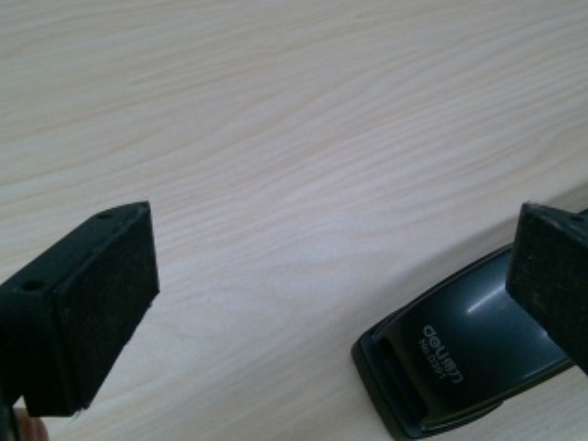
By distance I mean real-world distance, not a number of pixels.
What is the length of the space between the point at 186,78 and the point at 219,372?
195 millimetres

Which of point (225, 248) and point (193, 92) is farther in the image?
point (193, 92)

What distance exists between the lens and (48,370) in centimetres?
6.6

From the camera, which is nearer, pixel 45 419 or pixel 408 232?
pixel 45 419

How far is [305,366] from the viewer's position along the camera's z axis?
17.9 centimetres

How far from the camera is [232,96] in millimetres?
265

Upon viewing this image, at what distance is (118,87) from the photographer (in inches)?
10.58

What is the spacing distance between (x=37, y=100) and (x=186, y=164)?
0.386 ft

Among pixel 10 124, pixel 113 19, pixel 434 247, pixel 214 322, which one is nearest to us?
pixel 214 322

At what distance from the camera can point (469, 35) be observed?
0.994ft

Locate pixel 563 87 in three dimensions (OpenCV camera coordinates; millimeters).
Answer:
(192, -95, 276)

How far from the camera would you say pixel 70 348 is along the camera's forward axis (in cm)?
6.8

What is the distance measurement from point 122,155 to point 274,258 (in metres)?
0.12

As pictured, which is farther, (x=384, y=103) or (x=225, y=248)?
(x=384, y=103)

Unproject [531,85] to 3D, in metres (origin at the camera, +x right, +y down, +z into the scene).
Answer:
(0.169, -0.096, 0.276)

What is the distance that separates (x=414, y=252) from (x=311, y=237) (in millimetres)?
55

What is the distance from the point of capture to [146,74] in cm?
27.5

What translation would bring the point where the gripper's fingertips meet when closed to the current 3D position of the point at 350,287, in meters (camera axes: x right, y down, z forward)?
(0.015, 0.027, 0.085)

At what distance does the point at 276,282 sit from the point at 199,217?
0.06 m

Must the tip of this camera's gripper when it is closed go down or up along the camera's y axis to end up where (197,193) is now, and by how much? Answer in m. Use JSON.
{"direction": "up", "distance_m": 0.021}

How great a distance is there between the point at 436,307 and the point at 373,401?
50 mm

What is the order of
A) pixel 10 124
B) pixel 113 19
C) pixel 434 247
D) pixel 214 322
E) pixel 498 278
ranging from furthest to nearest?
pixel 113 19 → pixel 10 124 → pixel 434 247 → pixel 214 322 → pixel 498 278

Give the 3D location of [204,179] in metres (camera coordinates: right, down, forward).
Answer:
(-0.051, -0.024, 0.230)

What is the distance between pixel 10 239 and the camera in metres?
0.21

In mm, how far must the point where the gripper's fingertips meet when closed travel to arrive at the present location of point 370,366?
79

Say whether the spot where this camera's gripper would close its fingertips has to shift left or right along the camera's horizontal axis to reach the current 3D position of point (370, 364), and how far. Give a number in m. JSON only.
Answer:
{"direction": "right", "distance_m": 0.019}

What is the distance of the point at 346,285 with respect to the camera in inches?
7.80
